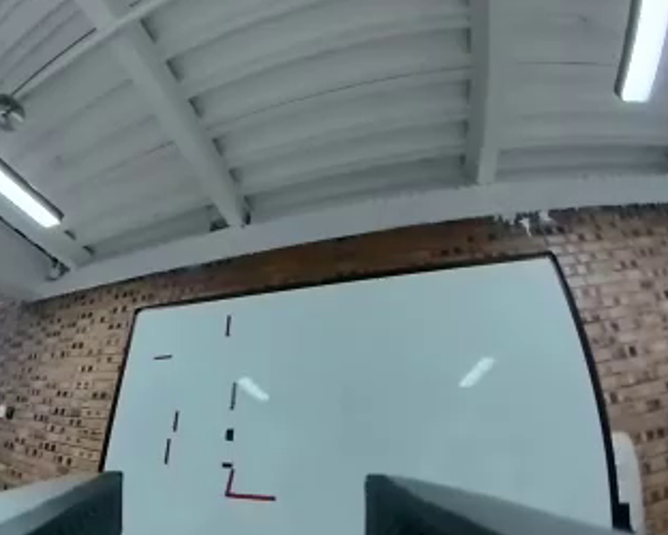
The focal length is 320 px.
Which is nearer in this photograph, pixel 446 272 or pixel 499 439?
pixel 499 439

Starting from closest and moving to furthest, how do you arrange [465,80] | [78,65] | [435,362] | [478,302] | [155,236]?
[435,362]
[478,302]
[78,65]
[465,80]
[155,236]

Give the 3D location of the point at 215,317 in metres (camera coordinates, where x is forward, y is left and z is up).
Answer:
(0.834, 0.321, -0.135)

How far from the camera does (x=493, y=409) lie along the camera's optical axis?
611 mm

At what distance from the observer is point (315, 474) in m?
0.577

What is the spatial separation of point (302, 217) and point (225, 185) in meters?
0.518

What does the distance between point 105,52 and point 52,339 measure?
6.700 feet

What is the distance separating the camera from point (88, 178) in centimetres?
178.0

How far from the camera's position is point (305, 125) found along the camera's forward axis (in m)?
1.802

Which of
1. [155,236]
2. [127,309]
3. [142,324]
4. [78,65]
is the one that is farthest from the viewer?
[155,236]

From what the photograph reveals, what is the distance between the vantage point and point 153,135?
1.669 metres

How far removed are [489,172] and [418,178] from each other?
43.8cm

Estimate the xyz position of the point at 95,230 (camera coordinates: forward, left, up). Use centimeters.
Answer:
(215.9, 188.7, 36.9)

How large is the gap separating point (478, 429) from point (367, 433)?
0.722 feet

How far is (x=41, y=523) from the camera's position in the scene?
0.137 ft

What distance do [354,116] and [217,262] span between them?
3.853ft

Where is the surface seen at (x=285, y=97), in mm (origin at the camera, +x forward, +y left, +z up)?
(1654, 216, 908)

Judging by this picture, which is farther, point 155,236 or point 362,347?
point 155,236

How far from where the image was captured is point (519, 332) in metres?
0.698

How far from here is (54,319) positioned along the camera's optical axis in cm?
192.6

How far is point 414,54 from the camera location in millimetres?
1549

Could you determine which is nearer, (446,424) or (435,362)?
(446,424)

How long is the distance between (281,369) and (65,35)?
184.3 cm
